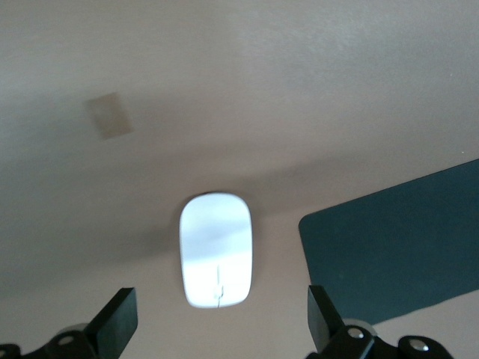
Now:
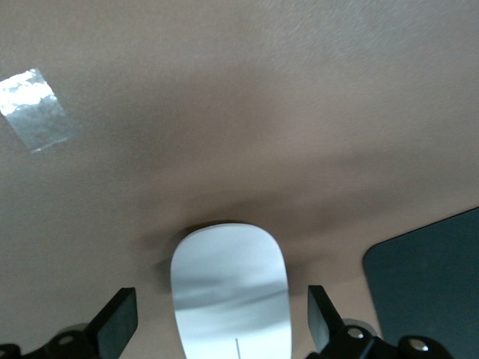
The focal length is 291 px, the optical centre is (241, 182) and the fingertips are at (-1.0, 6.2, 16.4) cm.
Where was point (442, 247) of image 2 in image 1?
[347, 219]
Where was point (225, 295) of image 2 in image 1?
[214, 235]
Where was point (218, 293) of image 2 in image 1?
[209, 234]
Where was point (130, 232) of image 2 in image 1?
[156, 195]
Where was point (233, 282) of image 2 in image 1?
[219, 229]
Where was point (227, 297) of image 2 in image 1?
[215, 237]
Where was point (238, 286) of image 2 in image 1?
[221, 230]
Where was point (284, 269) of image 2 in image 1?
[250, 224]
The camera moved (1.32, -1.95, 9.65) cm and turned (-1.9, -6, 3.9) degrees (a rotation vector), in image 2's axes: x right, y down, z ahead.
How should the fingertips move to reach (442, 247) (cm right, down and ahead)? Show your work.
Match in image 1: (347, 219)
Lens distortion: small
With the camera's turn undone = (347, 219) rotated by (1.9, 6, -3.9) degrees = (385, 202)
Shift in x = 385 - 442 = -57 px
Pixels from centre = 385 - 241 = 144 px
Depth = (focal length * move right - pixels from centre * move ahead) / shift = (291 * 1.32 - 144 * 9.65) / (-57) = (384.12 - 1389.6) / (-57) = -1005.48 / (-57) = 17.6 cm
Right of the camera ~ 12.3 cm
Down from the camera ~ 4.0 cm
Offset = (right, down, depth) - fingertips = (12.3, 4.0, 17.6) - (-1.0, 6.2, 16.4) = (13.3, -2.2, 1.2) cm
Between the fingers? no
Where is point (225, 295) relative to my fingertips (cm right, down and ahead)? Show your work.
Match in image 1: (214, 235)
Lens distortion: small
With the camera's turn undone = (214, 235) rotated by (1.9, 6, -3.9) degrees = (248, 226)
Shift in y = 226 - 295 = -69 px
Pixels from centre = 226 - 182 = 44 px
Depth = (focal length * move down - pixels from centre * move ahead) / shift = (291 * (-1.95) - 44 * 9.65) / (-69) = (-567.45 - 424.6) / (-69) = -992.05 / (-69) = 14.4 cm
Right of the camera = (x - centre x) * depth / focal length = (225 - 241) * 14.4 / 291 = -0.8 cm
Down from the camera = (y - centre y) * depth / focal length = (295 - 182) * 14.4 / 291 = 5.6 cm
Offset = (right, down, depth) - fingertips = (-0.8, 5.6, 14.4) - (-1.0, 6.2, 16.4) = (0.2, -0.6, -2.0) cm
Between the fingers? yes
